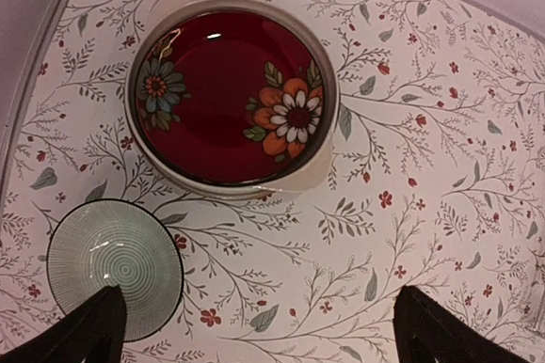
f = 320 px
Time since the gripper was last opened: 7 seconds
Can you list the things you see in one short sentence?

I see a round red dish with flowers and a pale rim, a pale round item with a dark edge, a patterned table covering, and my dark gripper fingers.

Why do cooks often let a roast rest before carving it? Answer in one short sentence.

Resting helps the meat keep more of its juices when it is cut.

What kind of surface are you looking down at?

A table with a floral-patterned covering

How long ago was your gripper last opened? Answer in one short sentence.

My gripper was last opened 7 seconds ago.

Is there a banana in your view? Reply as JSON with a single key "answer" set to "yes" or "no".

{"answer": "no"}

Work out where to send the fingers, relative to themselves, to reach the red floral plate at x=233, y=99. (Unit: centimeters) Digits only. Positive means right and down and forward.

[-2.2, -0.8, 19.6]

